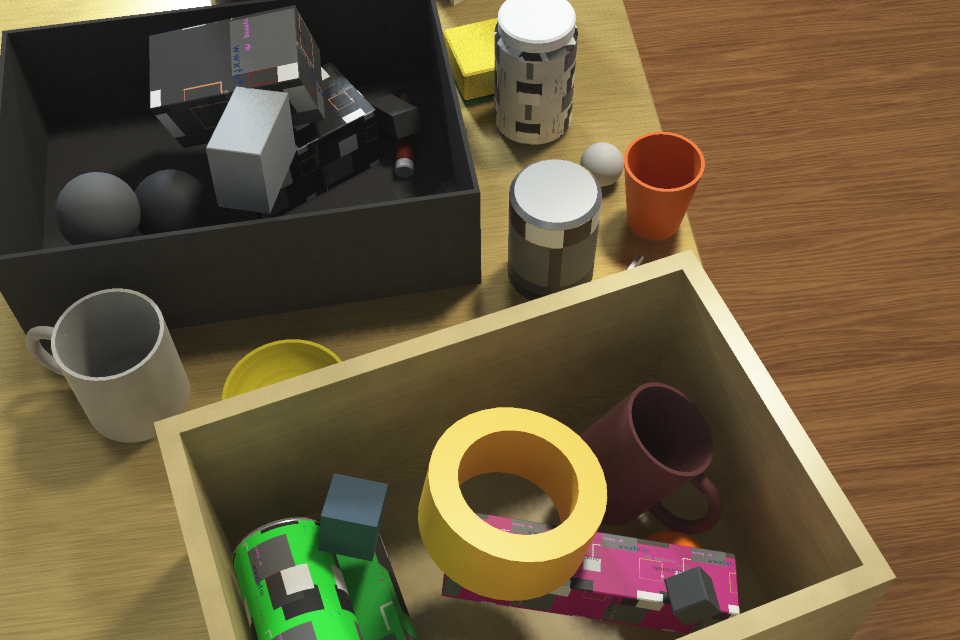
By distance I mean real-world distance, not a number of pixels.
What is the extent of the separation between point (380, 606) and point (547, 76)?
0.490 m

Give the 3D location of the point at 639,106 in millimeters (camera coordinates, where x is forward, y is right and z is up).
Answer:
(1130, 155, 207)

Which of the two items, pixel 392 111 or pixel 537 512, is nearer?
pixel 537 512

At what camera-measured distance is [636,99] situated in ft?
3.725

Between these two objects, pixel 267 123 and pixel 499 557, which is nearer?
pixel 499 557

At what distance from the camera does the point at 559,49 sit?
101.2cm

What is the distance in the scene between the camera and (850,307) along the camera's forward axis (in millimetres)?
1933

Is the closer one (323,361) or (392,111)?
(323,361)

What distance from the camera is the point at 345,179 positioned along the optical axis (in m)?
1.071

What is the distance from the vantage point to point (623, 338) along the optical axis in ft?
2.788

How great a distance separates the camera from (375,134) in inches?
41.48

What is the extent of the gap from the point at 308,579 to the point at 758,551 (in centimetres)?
32.1

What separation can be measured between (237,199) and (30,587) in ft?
1.091

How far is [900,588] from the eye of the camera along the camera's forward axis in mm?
1654

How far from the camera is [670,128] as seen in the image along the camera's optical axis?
216.9 cm

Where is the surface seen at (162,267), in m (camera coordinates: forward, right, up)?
(0.917, -0.250, 0.041)

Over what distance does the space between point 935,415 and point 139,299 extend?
134.9 cm
